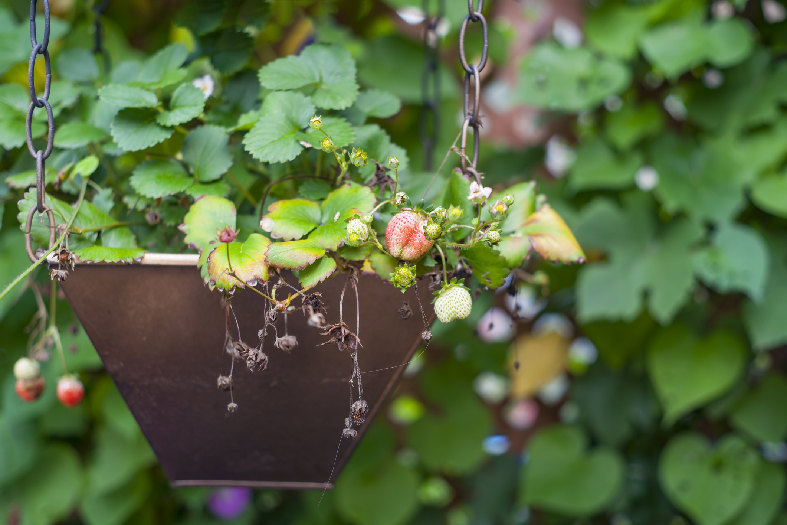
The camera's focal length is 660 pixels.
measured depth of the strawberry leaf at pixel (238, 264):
14.3 inches.
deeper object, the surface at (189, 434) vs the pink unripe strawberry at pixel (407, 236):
The surface at (189, 434).
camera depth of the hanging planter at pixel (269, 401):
16.8 inches.
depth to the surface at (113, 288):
15.3 inches.
